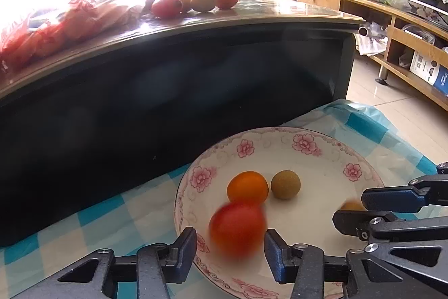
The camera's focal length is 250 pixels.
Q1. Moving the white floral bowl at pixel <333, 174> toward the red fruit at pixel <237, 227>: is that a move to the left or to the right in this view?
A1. Left

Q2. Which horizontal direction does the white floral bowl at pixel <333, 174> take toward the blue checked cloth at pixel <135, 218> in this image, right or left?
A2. Left

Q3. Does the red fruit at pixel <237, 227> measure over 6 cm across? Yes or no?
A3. No

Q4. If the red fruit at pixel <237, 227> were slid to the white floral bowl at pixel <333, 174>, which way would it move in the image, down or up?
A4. Up

